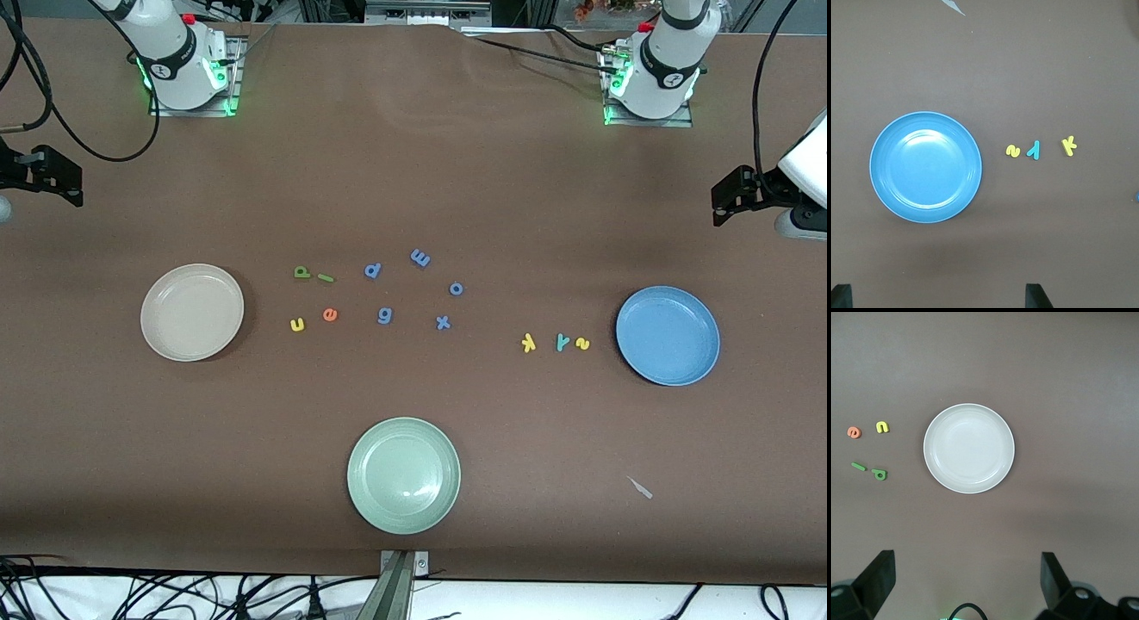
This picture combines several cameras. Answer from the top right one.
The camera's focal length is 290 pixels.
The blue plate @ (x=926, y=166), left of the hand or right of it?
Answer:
Left, I think.
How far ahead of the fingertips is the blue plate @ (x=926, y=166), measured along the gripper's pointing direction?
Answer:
375 millimeters in the pointing direction.
